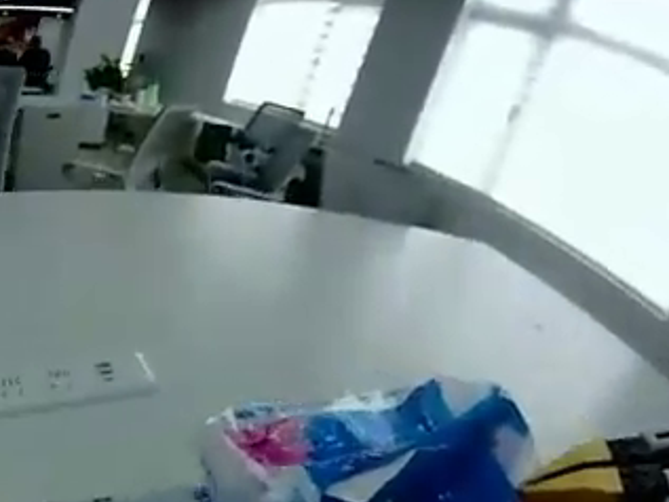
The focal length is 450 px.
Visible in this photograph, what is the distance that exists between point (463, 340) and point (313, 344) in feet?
0.741

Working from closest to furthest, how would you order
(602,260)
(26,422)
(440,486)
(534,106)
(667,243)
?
1. (440,486)
2. (26,422)
3. (667,243)
4. (602,260)
5. (534,106)

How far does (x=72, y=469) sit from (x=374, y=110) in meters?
2.804

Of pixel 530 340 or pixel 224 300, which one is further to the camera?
pixel 530 340

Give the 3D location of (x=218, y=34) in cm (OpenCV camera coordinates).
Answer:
(-113.0, -231.5, 416.7)

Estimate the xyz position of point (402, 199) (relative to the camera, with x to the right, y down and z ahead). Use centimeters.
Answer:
(39.0, -31.2, 261.0)

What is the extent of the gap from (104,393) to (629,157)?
2.141 meters

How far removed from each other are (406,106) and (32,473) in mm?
2702

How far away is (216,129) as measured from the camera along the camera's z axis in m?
2.917

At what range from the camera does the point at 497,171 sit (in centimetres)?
225.8

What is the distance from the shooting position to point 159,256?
1.780 ft

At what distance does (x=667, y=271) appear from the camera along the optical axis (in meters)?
1.547

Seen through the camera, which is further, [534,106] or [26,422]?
[534,106]

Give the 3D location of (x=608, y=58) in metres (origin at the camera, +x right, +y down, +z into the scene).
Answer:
(1.296, -1.047, 1.752)

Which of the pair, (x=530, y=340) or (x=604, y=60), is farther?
(x=604, y=60)

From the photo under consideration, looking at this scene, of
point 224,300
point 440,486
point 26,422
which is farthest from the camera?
point 224,300

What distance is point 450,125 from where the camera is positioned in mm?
2488

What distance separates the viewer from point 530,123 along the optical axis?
6.901ft

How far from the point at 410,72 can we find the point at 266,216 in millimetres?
2168

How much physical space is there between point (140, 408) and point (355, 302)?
32.2 centimetres

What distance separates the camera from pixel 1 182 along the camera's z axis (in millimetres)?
750

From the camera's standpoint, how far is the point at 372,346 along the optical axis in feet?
1.567

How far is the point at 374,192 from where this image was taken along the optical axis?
107.88 inches
